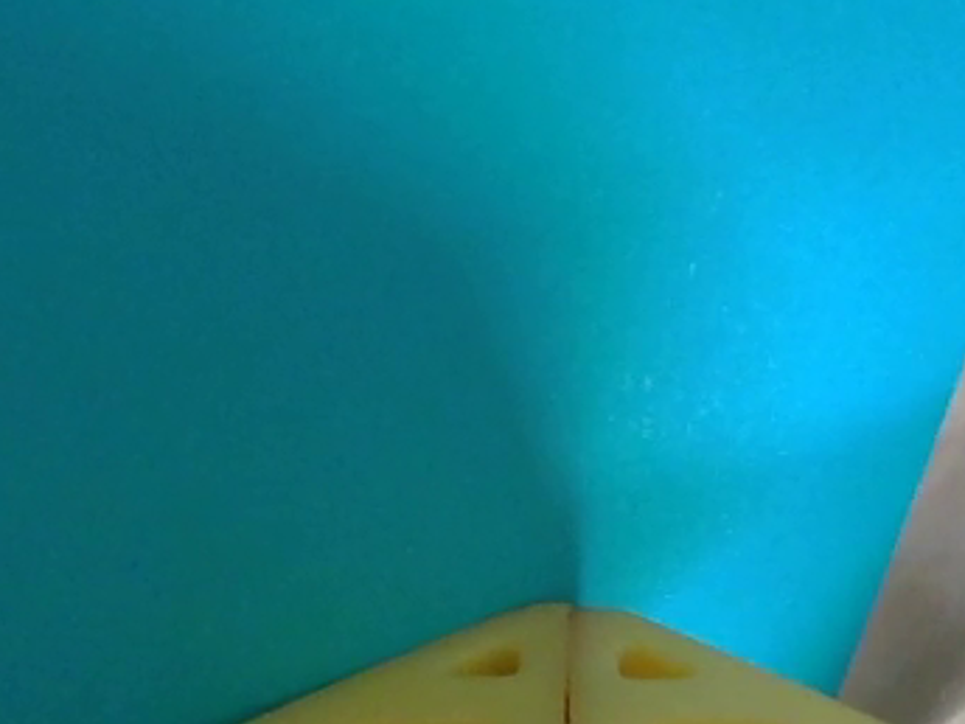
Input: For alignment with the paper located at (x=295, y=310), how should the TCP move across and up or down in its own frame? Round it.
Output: Left: 2 centimeters, then up: 4 centimeters.
